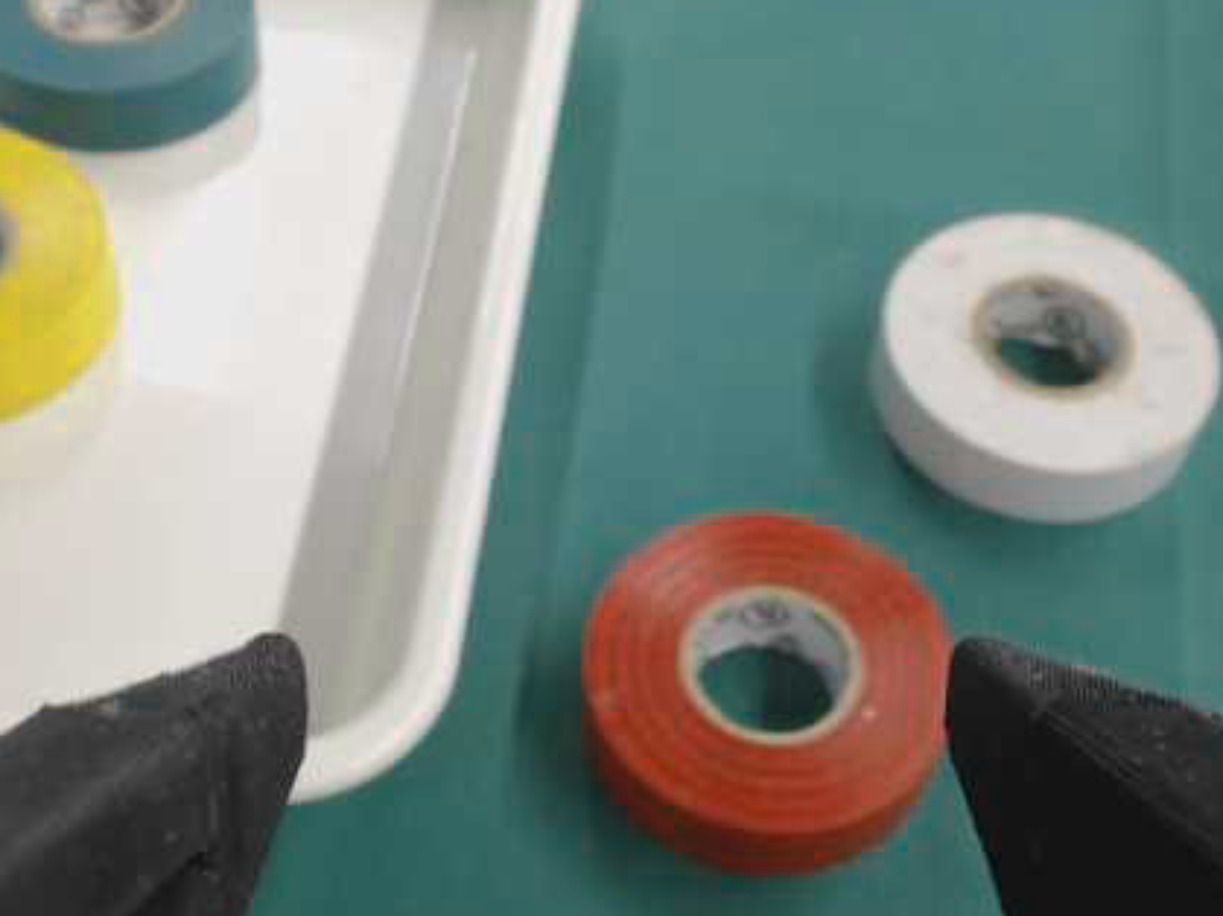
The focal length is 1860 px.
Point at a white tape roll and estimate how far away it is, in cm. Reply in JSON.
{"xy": [993, 290], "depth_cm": 42.2}
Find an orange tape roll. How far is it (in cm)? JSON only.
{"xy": [754, 800], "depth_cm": 34.5}
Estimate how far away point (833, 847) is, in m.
0.350
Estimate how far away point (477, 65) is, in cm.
47.3
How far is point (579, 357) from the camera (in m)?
0.426
